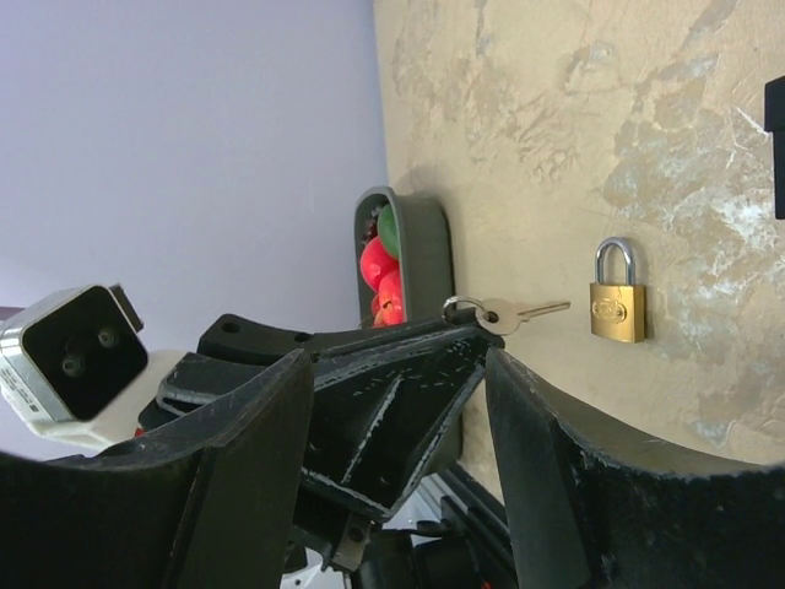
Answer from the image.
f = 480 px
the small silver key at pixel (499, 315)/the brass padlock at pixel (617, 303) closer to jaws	the small silver key
